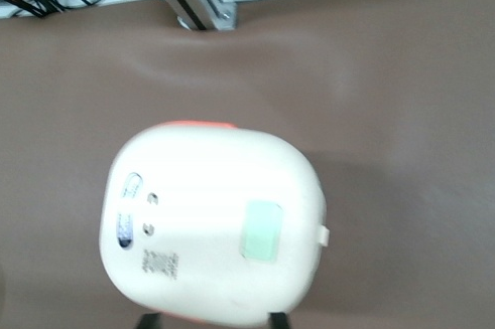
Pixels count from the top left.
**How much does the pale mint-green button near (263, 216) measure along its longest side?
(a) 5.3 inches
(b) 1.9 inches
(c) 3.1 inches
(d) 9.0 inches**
(b)

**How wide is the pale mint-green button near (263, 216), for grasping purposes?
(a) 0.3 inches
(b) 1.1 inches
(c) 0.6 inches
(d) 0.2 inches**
(b)

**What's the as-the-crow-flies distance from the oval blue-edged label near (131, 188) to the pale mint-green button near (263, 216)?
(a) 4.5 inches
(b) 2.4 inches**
(a)

